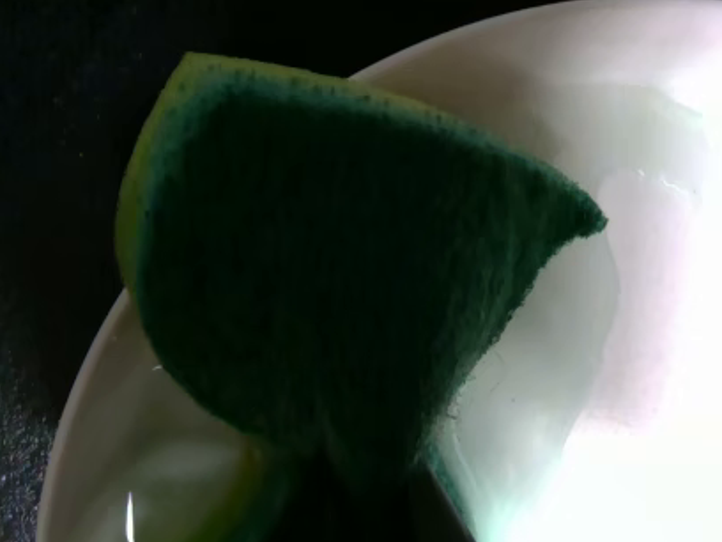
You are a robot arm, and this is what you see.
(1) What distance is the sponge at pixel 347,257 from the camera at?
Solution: Around 8.6 centimeters.
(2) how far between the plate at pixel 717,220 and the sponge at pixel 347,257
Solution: Approximately 6.9 centimeters.
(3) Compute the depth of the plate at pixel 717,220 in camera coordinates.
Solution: 10.3 centimeters or so.
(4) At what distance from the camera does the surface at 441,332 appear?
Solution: It's 9.0 centimeters away.
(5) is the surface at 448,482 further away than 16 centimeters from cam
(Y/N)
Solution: N
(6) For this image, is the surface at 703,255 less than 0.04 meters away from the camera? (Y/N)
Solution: N
